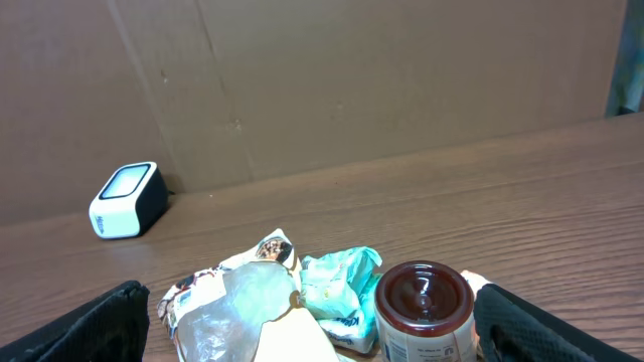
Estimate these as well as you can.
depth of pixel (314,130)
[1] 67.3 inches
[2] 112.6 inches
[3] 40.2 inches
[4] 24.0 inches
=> [4]
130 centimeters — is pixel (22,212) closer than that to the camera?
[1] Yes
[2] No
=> [1]
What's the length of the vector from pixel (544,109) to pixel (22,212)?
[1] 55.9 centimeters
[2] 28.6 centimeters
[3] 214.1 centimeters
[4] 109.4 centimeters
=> [4]
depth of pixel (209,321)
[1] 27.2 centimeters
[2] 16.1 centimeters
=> [1]
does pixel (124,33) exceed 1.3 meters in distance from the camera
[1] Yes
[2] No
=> [2]
